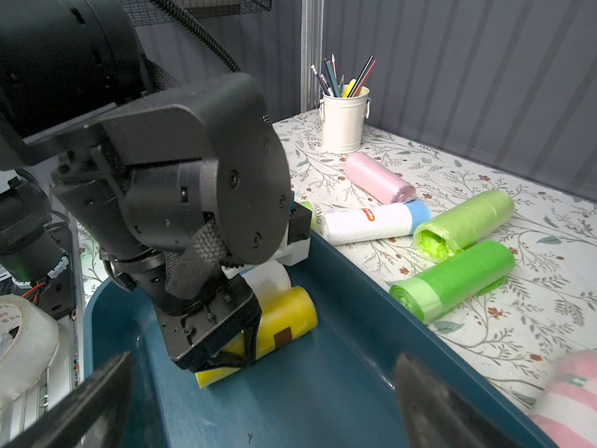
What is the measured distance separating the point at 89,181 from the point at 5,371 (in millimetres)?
261

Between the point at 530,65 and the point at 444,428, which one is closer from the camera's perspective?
the point at 444,428

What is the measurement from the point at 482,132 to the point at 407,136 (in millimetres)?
161

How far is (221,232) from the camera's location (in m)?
0.087

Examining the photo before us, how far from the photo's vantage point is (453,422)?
7.4cm

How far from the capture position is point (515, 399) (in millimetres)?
263

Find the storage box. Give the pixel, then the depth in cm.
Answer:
[329,375], 26.5 cm

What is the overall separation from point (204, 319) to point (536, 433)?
21.5 centimetres

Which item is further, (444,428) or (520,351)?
(520,351)

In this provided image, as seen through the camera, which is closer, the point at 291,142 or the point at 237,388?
the point at 237,388

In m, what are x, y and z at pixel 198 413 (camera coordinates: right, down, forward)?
(-0.094, 0.164, 0.237)

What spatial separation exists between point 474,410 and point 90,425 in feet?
0.338

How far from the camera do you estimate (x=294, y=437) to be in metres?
0.229

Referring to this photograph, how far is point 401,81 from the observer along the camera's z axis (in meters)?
0.653

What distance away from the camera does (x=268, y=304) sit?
269 mm

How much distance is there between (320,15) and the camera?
2.450ft

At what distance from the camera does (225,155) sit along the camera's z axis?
0.278 feet

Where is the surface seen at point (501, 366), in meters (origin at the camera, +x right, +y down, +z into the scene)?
(0.194, 0.129, 0.284)
